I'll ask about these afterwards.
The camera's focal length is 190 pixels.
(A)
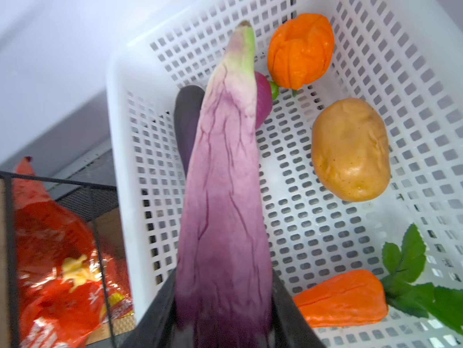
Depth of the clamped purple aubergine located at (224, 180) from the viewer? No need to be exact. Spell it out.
Seven centimetres
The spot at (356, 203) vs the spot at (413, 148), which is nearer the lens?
The spot at (413, 148)
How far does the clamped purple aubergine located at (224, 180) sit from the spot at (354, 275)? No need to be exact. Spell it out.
Eighteen centimetres
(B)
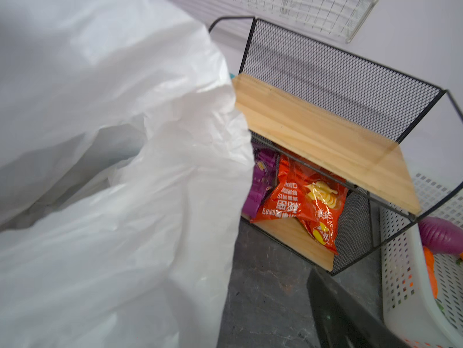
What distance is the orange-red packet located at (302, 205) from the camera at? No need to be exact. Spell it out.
Thirty-two centimetres
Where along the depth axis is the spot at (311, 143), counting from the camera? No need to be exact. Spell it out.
Twenty-six centimetres
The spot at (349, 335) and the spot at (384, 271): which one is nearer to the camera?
The spot at (349, 335)
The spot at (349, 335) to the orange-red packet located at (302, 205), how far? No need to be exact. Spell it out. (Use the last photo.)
Twenty-six centimetres
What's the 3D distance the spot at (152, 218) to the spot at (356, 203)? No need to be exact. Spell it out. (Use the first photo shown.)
Twenty-one centimetres
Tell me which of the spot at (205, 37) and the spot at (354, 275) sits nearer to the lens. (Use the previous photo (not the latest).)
The spot at (354, 275)
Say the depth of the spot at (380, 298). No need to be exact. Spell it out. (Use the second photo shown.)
Thirty-three centimetres
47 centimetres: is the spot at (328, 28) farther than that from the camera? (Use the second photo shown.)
No
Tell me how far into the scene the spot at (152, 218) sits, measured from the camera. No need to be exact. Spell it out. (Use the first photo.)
Eighteen centimetres
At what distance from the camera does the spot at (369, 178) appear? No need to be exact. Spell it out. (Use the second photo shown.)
Twenty-three centimetres
